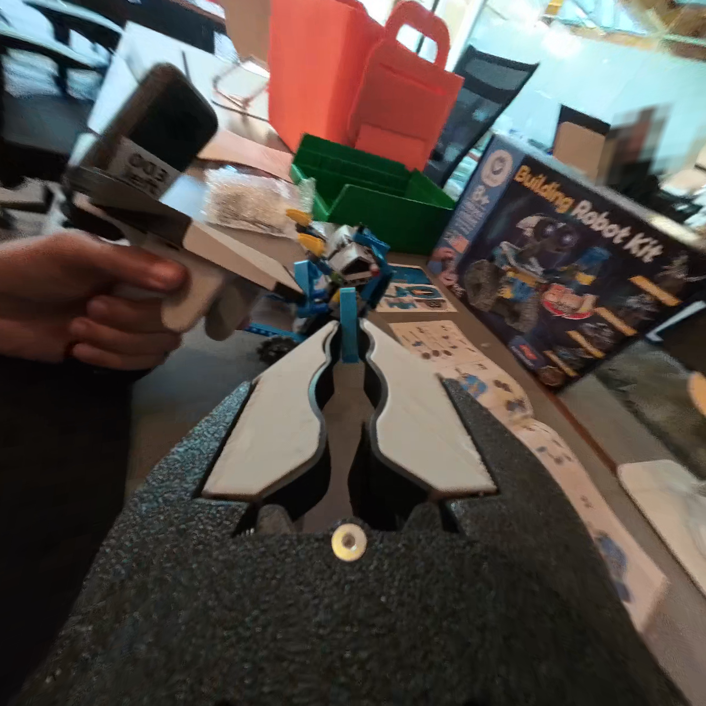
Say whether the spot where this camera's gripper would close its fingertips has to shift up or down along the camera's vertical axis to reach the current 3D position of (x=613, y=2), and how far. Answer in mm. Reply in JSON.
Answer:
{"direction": "up", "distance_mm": 4015}

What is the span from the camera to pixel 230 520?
0.192ft

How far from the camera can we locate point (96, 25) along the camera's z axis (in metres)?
0.915

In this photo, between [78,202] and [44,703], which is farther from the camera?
[78,202]

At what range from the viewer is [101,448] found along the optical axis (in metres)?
0.186

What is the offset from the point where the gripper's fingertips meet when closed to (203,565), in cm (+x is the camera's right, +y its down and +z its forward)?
(-2.4, 5.0, -10.4)

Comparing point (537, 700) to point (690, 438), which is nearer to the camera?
point (537, 700)

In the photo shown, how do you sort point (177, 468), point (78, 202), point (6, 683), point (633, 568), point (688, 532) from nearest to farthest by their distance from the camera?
1. point (177, 468)
2. point (6, 683)
3. point (78, 202)
4. point (633, 568)
5. point (688, 532)

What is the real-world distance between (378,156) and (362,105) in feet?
0.305

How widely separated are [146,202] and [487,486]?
185mm

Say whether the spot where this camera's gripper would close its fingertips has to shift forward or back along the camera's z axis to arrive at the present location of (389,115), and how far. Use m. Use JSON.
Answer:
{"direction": "forward", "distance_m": 0.432}

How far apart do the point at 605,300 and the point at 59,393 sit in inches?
21.13

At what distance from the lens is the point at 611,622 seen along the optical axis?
0.150 ft

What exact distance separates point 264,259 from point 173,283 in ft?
0.162

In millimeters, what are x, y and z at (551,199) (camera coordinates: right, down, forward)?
(258, -200, 385)

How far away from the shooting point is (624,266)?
34.1cm

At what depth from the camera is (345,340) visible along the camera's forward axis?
0.484ft

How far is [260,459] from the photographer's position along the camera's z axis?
0.070 m

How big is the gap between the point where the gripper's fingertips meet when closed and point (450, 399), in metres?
0.077

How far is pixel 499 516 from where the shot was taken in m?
0.059

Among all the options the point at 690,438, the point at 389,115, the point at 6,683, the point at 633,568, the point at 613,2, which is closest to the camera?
the point at 6,683

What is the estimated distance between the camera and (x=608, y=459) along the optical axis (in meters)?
0.386

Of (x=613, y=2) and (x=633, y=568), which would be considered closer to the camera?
(x=633, y=568)

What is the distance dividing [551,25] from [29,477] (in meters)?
6.117

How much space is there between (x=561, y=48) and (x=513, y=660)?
5.653m

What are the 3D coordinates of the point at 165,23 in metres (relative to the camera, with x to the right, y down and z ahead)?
(-1.220, -2.143, 1.926)

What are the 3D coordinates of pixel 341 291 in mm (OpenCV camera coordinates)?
(-6, -32, 152)
